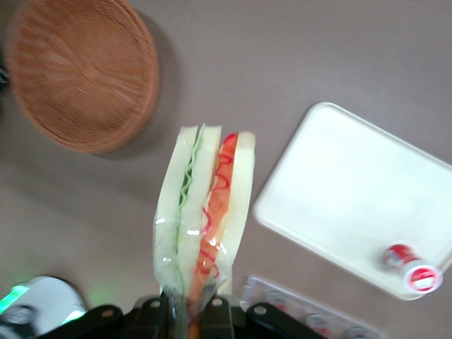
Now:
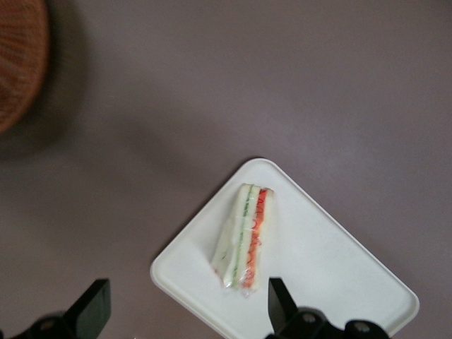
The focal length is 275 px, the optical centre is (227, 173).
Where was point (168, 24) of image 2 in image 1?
[229, 24]
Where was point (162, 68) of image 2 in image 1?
[232, 57]
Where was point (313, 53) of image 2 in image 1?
[345, 9]
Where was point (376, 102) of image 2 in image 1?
[410, 30]
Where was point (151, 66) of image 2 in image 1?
[224, 58]
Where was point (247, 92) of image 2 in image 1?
[300, 56]
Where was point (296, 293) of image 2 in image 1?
[378, 207]
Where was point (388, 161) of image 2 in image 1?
[433, 76]
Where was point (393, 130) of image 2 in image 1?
[431, 49]
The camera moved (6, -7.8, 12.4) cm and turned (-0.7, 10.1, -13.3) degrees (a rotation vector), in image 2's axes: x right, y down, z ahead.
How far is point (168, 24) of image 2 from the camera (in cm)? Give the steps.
In image 1: (229, 24)
Lens distortion: small
With the camera's turn undone = (229, 24) rotated by (0.7, -10.1, 13.3) degrees = (216, 18)
Parallax in x = 216 - 168 = 48 px
Pixels from centre = 216 - 227 = -11 px
Depth = (focal length * move right - pixels from centre * move ahead) / parallax = (275 * 6 - (-11) * 12.4) / 48 = (1650 - (-136.4)) / 48 = 1786.4 / 48 = 37.2 cm
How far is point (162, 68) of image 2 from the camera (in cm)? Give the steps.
In image 1: (232, 57)
Lens distortion: small
With the camera's turn undone = (232, 57) rotated by (0.7, -10.1, 13.3) degrees = (211, 51)
Parallax in x = 211 - 162 = 49 px
Pixels from centre = 211 - 227 = -16 px
Depth = (focal length * move right - pixels from centre * move ahead) / parallax = (275 * 6 - (-16) * 12.4) / 49 = (1650 - (-198.4)) / 49 = 1848.4 / 49 = 37.7 cm
